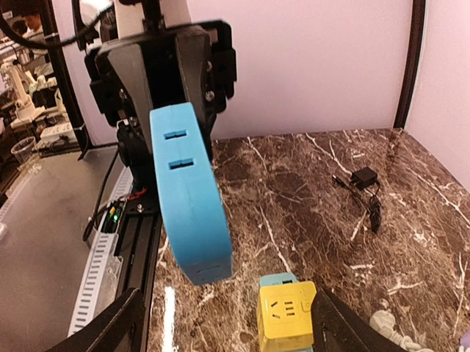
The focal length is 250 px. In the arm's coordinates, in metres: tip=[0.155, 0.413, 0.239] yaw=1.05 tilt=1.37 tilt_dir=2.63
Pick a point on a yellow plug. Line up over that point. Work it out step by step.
Yellow plug: pixel (284, 304)
Where the gripper would land: (228, 304)
Offset right in the image ≈ 0.046 m
Offset up in the image ≈ 0.058 m
Image right, in the arm's axes = (cos(yaw), sin(yaw)) = (cos(1.05), sin(1.05)) = (0.498, 0.867)
Image up, in the arm's axes = (-sin(yaw), cos(yaw)) = (-0.867, 0.498)
Move = offset right × image right + offset up × image up = 0.046 × (0.498, 0.867) + 0.058 × (-0.867, 0.498) = (-0.027, 0.069) m
New position = tip + move = (0.155, 0.413) + (-0.027, 0.069) = (0.128, 0.482) m
Length of the move = √((-0.027)² + 0.069²) = 0.074 m
Already lined up (within 0.02 m)? 0.074 ≥ 0.02, so no
